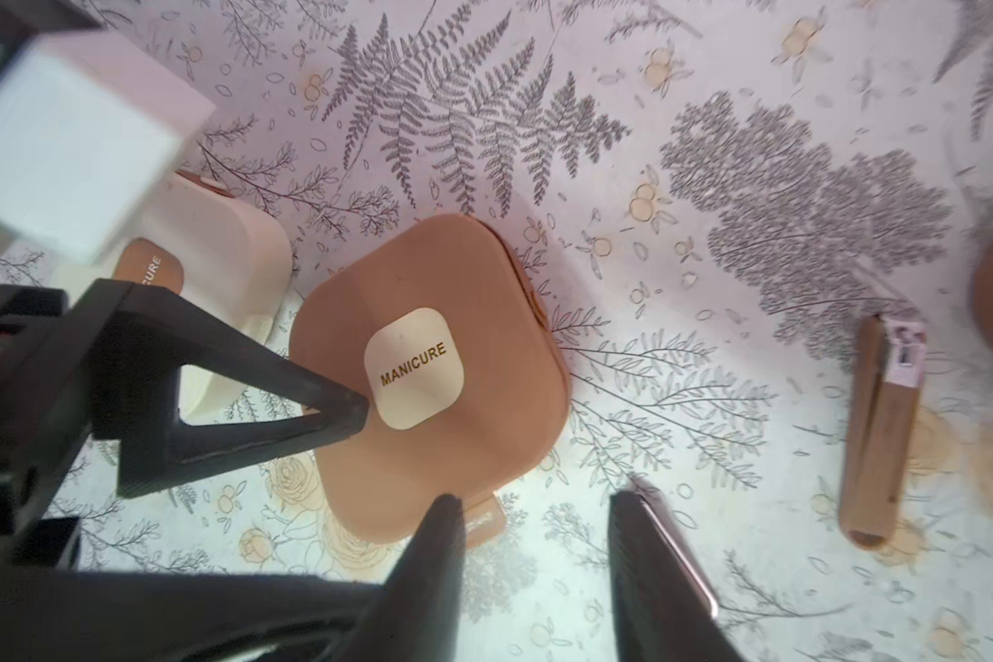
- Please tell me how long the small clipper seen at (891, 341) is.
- My estimate is 3.5 inches.
